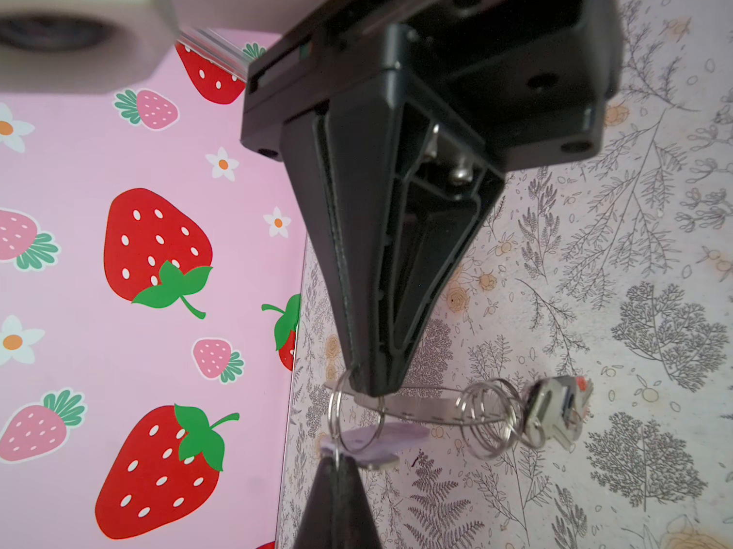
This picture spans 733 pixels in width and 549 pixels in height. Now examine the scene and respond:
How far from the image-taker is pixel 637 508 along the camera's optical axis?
245 millimetres

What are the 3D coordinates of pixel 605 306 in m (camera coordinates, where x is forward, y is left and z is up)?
(0.288, -0.197, -0.026)

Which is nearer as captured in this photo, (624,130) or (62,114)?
(624,130)

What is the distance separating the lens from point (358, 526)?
6.6 centimetres

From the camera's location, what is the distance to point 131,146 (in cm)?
52.1

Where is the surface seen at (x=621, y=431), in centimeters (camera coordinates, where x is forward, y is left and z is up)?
(26.2, -19.3, -11.3)

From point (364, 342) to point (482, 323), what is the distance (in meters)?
0.296

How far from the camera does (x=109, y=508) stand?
42.7 cm

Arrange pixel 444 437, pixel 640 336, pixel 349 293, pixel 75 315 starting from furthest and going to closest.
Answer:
pixel 75 315 > pixel 444 437 > pixel 640 336 > pixel 349 293

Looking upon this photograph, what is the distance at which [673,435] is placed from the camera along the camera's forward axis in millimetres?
242

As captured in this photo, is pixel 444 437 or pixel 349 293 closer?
pixel 349 293

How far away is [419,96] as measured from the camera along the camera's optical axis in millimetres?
77

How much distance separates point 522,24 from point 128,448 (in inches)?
24.45

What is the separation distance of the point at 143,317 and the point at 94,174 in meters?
0.222

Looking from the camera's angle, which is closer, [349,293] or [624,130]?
[349,293]

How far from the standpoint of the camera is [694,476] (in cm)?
23.1

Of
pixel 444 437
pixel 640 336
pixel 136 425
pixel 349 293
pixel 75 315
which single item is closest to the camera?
pixel 349 293

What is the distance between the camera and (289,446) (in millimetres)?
572

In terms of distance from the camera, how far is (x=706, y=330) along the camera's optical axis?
0.244 meters

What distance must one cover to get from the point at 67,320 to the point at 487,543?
58.5 cm

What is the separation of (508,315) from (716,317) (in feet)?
0.454

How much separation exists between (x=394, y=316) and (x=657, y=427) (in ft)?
0.854

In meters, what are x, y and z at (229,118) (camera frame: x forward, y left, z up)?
(0.648, 0.280, 0.293)
